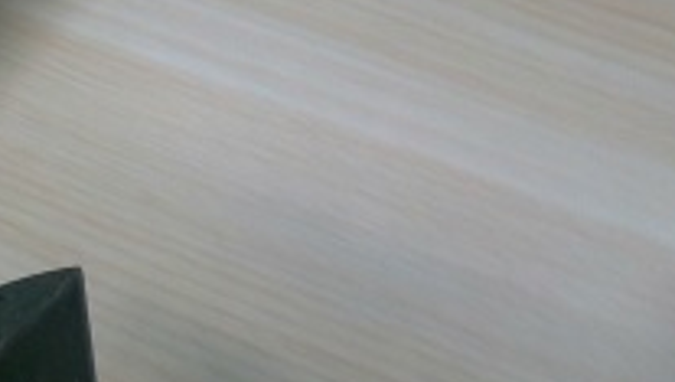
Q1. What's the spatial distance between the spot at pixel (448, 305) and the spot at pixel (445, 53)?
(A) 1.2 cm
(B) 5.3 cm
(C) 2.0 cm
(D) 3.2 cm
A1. B

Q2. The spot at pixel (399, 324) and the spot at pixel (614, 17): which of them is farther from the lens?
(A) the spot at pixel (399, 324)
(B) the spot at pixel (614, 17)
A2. B

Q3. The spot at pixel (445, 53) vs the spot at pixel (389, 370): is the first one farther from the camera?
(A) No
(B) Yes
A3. B

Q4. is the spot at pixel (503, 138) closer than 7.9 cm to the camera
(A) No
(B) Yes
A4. A

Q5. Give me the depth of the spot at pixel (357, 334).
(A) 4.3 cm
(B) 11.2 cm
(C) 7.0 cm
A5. B

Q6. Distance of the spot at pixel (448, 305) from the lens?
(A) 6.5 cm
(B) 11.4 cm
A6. B

